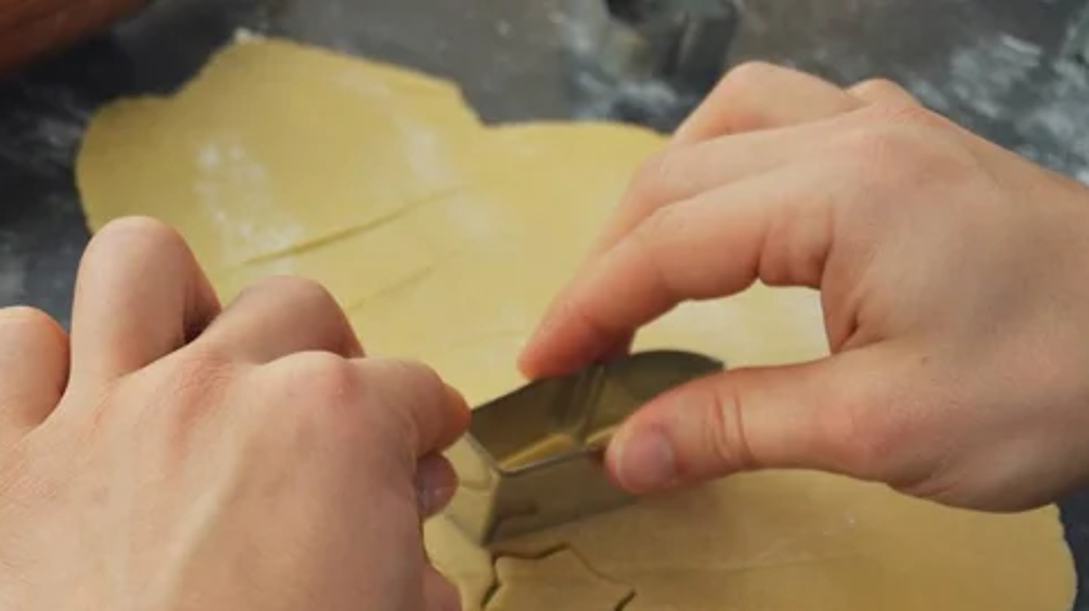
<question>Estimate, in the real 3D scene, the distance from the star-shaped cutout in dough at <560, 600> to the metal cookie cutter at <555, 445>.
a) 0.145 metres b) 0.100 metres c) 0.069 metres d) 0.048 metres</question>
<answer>d) 0.048 metres</answer>
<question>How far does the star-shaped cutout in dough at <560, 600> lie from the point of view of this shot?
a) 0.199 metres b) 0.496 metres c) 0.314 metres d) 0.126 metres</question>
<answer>b) 0.496 metres</answer>
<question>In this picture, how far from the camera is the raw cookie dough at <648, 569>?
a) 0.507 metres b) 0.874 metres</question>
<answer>a) 0.507 metres</answer>
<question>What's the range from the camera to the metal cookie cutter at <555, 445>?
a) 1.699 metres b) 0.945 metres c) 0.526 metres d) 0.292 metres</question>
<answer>c) 0.526 metres</answer>
